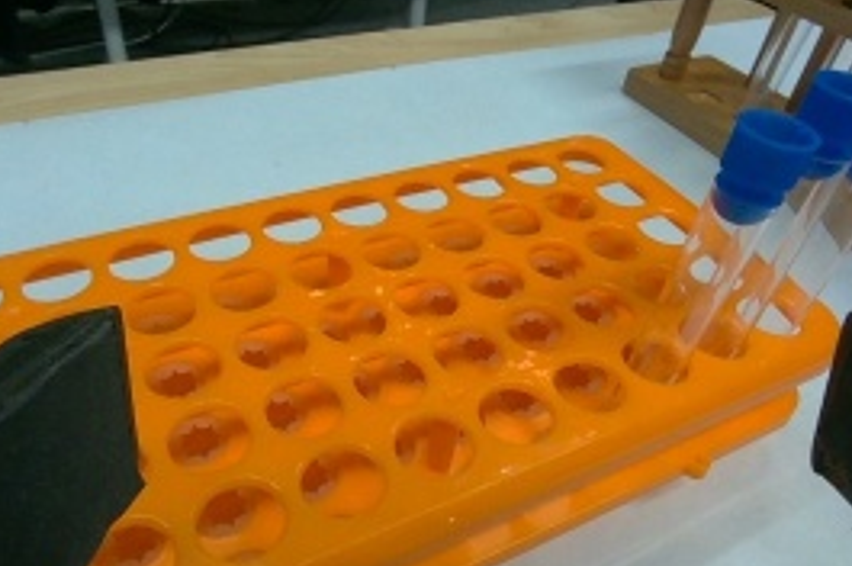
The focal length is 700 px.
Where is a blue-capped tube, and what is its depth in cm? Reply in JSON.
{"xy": [776, 143], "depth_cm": 13.3}
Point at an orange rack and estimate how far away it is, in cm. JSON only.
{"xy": [400, 416], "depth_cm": 16.4}
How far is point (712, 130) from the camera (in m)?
0.365
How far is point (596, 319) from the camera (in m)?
0.206
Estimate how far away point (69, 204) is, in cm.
29.3
